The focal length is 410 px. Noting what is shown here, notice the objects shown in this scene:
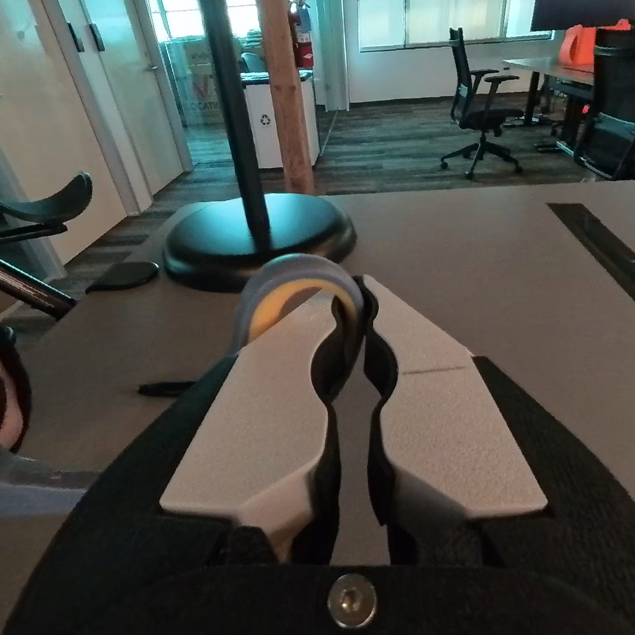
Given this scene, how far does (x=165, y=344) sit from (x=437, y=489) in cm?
36.2

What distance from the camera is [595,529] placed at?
57 mm

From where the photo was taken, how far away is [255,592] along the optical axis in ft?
0.171

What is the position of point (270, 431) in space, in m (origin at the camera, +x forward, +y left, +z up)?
(0.079, 0.008, -0.022)

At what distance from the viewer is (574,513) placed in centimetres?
5.9

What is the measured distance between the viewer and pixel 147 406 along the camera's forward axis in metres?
0.329

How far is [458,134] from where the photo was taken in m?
4.467

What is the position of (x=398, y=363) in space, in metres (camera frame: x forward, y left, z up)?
(0.093, -0.020, -0.011)

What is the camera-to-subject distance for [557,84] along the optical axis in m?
3.215

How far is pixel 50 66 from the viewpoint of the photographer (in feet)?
8.547

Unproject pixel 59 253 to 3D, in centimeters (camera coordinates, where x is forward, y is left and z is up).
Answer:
(259.4, 149.4, 37.4)

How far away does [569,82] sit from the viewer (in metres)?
3.073

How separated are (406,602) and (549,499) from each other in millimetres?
30

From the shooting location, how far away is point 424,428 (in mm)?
76
